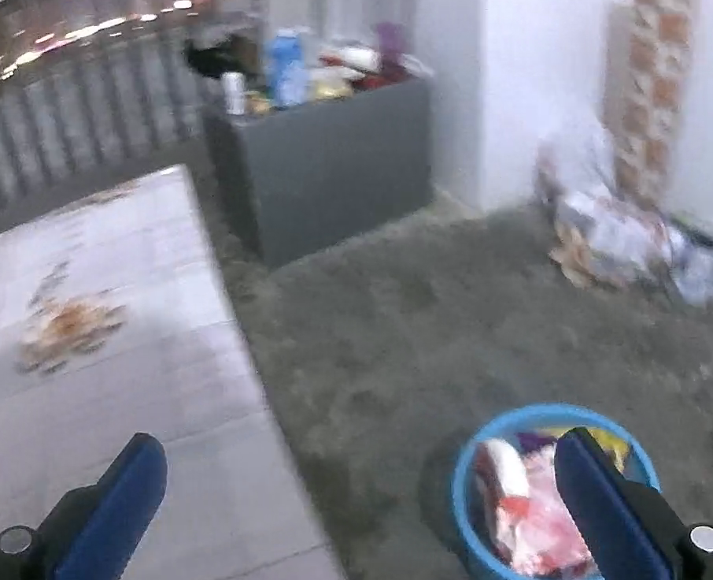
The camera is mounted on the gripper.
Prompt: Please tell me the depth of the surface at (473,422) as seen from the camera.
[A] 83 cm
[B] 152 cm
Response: A

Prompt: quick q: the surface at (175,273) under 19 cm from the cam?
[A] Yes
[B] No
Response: B

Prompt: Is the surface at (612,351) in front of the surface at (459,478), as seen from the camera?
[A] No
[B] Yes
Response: A

